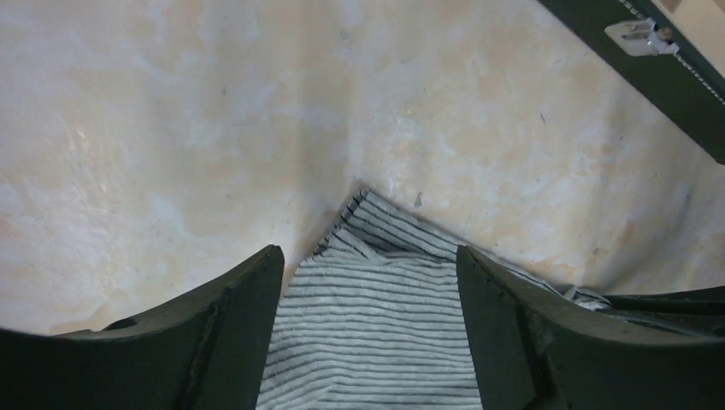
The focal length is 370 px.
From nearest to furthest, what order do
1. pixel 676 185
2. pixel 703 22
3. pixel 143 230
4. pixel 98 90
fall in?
pixel 98 90, pixel 143 230, pixel 703 22, pixel 676 185

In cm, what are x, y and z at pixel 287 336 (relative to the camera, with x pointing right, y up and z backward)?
(-5.0, -8.1, -22.6)

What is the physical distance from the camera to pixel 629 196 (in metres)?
0.263

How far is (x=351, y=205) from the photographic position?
0.208 m

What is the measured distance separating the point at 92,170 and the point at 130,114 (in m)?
0.032

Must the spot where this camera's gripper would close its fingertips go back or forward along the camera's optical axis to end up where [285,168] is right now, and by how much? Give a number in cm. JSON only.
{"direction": "forward", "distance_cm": 4.4}

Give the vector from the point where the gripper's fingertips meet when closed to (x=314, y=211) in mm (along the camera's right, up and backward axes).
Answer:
(-30, 16, -56)

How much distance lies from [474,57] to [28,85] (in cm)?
20.8

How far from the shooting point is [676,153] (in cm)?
26.2

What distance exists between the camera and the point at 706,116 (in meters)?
0.220

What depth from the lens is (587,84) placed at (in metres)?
0.225

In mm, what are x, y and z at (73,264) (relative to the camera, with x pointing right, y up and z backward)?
(-147, -29, -181)

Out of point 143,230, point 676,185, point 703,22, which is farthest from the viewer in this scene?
point 676,185

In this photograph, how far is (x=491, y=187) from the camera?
23.0 cm

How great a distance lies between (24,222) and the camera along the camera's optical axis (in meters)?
0.170

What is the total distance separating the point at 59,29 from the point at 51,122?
3.9 cm

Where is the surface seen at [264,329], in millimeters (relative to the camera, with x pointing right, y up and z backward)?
(-35, -42, -125)

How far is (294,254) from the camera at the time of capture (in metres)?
0.211

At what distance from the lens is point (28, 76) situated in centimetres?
15.3

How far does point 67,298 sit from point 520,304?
0.703ft

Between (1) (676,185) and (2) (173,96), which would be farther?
(1) (676,185)

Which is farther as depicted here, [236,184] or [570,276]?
[570,276]

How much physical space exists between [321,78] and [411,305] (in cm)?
15.1

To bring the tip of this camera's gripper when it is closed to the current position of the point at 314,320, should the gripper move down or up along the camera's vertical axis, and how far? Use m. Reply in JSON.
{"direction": "down", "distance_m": 0.052}

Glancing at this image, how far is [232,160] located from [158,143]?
3.4 cm

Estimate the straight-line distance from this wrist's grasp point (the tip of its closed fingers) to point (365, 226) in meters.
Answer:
0.065

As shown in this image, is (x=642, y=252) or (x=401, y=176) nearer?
(x=401, y=176)
